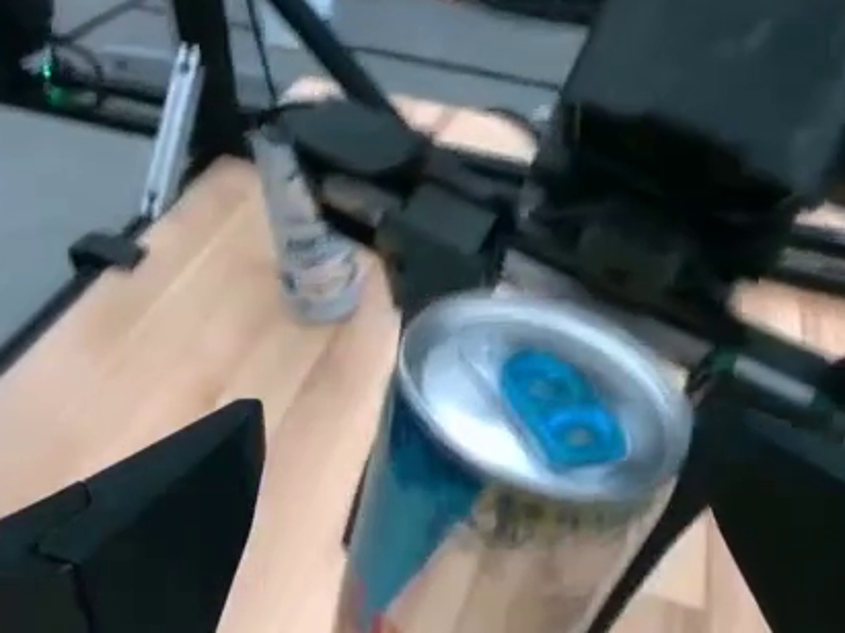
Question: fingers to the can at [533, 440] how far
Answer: 11 mm

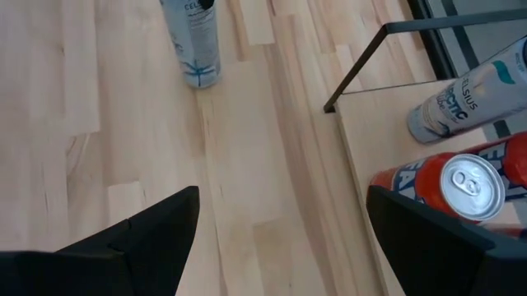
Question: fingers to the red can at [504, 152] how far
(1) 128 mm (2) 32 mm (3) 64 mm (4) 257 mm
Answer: (4)

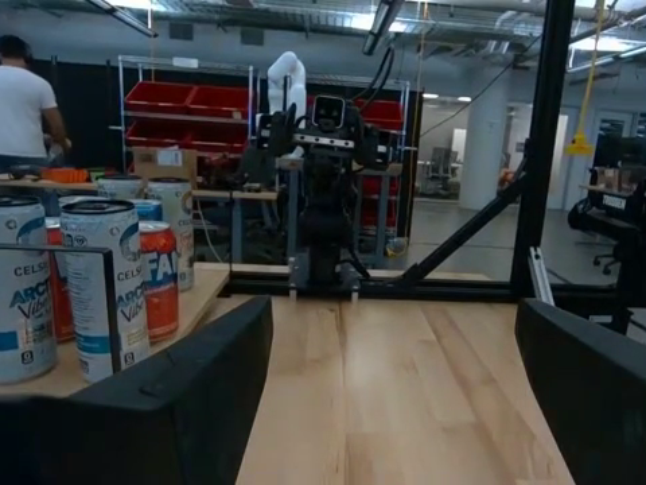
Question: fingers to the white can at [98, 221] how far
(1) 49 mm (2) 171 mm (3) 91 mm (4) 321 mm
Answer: (4)

